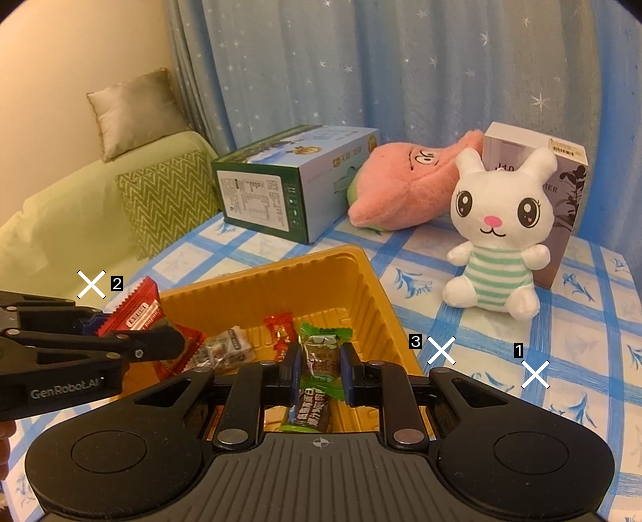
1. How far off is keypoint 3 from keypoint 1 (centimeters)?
Approximately 11.1 cm
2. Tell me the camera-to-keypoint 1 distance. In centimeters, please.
Approximately 24.1 cm
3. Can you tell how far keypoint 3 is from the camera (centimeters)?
Approximately 28.8 cm
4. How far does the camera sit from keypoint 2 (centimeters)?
Approximately 104.3 cm
